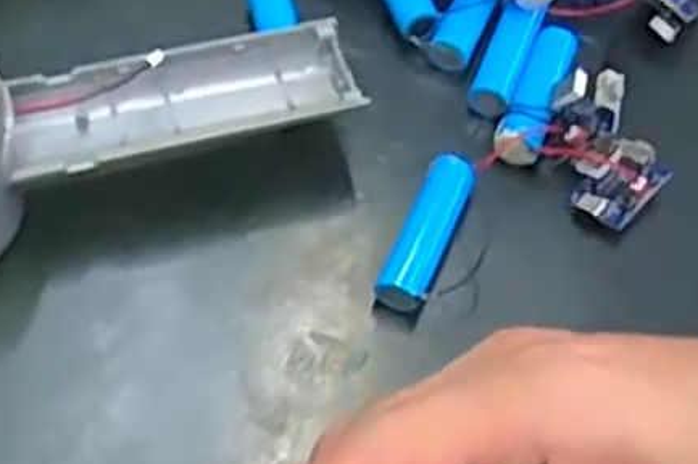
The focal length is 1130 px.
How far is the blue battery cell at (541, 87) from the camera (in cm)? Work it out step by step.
Opposite edges: (566, 28), (507, 164)
True size: about 4.8 cm
Apparent size = sqrt((566 - 507)^2 + (164 - 28)^2) = 148 px
Distance = focal length * true size / apparent size = 1130 * 4.8 / 148 = 36.6 cm
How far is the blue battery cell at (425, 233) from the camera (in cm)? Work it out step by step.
Opposite edges: (464, 158), (392, 310)
True size: about 5.1 cm
Apparent size = sqrt((464 - 392)^2 + (310 - 158)^2) = 168 px
Distance = focal length * true size / apparent size = 1130 * 5.1 / 168 = 34.3 cm
